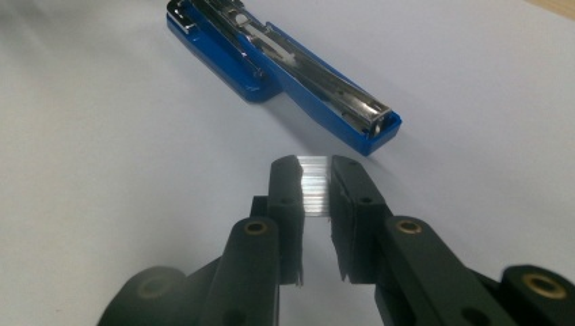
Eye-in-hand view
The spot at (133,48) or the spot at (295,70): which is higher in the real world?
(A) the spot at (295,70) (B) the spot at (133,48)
A
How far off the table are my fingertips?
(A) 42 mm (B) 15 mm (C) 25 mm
A
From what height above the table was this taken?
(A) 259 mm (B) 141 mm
B
